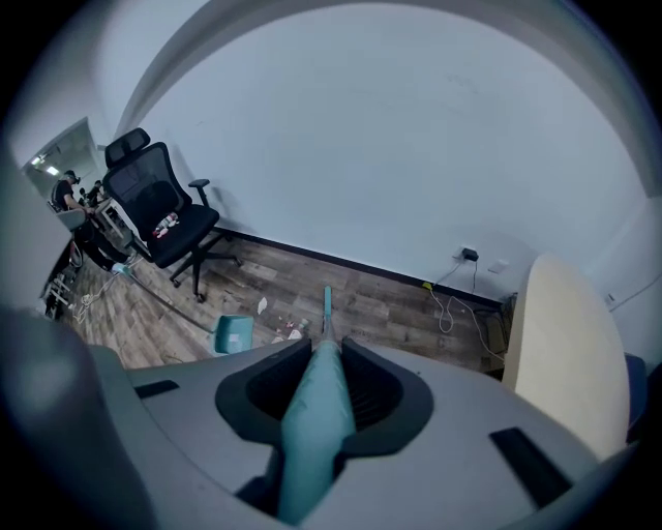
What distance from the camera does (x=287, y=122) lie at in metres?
0.514

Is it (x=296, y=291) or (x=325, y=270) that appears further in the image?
(x=325, y=270)

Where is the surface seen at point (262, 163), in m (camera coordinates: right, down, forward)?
(-0.359, -0.517, 0.700)

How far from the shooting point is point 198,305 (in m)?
0.914

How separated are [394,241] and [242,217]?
3.641ft

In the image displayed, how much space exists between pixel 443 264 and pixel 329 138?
2.826 feet

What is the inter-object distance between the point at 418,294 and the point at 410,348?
361 mm

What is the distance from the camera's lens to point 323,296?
969 mm

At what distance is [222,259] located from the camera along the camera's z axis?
118.5cm

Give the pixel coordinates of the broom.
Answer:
(312, 413)

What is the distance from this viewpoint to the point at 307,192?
757mm

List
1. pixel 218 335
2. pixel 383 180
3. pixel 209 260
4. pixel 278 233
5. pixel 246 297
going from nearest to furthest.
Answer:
pixel 383 180 → pixel 218 335 → pixel 246 297 → pixel 278 233 → pixel 209 260

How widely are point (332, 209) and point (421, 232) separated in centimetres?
46.3

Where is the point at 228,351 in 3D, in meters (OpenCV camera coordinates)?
(-0.595, 0.522, 0.735)

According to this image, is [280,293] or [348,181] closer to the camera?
[348,181]

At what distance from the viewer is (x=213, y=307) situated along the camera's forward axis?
91.0 cm

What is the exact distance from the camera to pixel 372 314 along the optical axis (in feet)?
2.901

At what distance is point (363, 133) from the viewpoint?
18.62 inches
